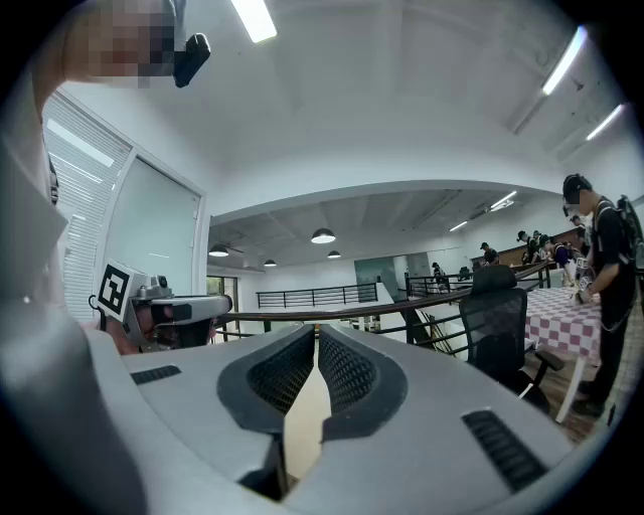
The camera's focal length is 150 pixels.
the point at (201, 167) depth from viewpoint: 1.50 meters
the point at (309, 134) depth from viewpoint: 1.73 meters
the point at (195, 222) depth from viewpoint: 1.47 meters
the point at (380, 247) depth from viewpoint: 7.08 meters
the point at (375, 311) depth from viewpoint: 1.30 meters
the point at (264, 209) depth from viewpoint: 1.75 meters
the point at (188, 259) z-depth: 1.35 meters
